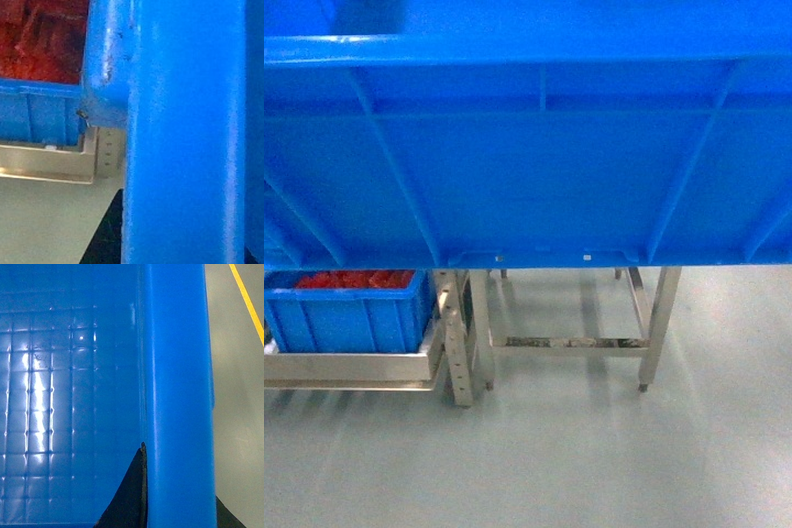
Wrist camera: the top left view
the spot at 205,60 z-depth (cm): 6.4
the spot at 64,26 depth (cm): 108.4
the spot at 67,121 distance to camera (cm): 89.0
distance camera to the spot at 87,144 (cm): 92.0
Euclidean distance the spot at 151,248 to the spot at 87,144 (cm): 86.2
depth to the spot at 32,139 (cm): 92.7
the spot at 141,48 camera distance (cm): 6.4
